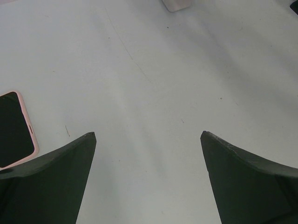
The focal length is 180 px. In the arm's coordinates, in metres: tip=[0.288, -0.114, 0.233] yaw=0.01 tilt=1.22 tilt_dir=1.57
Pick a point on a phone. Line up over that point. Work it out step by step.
Phone: pixel (14, 128)
Spot straight below the gripper: (146, 160)
Error right in the image: about -0.264 m
Error up in the image: about 0.062 m
Image right, in the arm's axes = (cos(yaw), sin(yaw)) = (cos(0.01), sin(0.01)) = (1.000, 0.010)
Image up, in the arm's axes = (-sin(yaw), cos(yaw)) = (-0.010, 1.000)
Move = error right * image right + error up * image up = -0.264 * (1.000, 0.010) + 0.062 * (-0.010, 1.000) = (-0.265, 0.059) m
Target = tip + move = (0.288, -0.114) + (-0.265, 0.059) = (0.023, -0.055) m
Length of the move = sqrt((-0.265)^2 + 0.059^2) = 0.271 m
Lined up before moving (within 0.02 m)? 0.271 >= 0.02, so no
